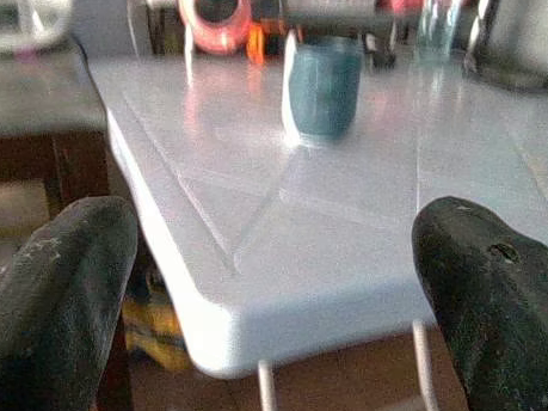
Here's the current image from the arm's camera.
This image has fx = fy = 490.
[request] how far away is the spot at pixel [470, 330] from the spot at pixel [336, 166]
Options: 7 inches | 15 inches
[reply] 15 inches
[request] Work out how far the spot at pixel [185, 171] is from the spot at pixel [422, 344].
Options: 14 inches | 106 inches | 54 inches | 27 inches
[reply] 27 inches
[request] How far is the spot at pixel [185, 171] from me, looking through this camera?
Options: 29 inches | 10 inches | 49 inches | 17 inches
[reply] 17 inches
[request] Straight-line distance, the spot at pixel [250, 163] to the spot at pixel [328, 233] (inches)? A rough figure will do.
[reply] 5 inches
[request] Work out how far the spot at pixel [328, 233] is from the camera's viewpoint.
Options: 27 inches | 13 inches | 54 inches
[reply] 13 inches
[request] So how far away from us is the spot at pixel [470, 330] in this picture?
Options: 5 inches | 3 inches
[reply] 3 inches
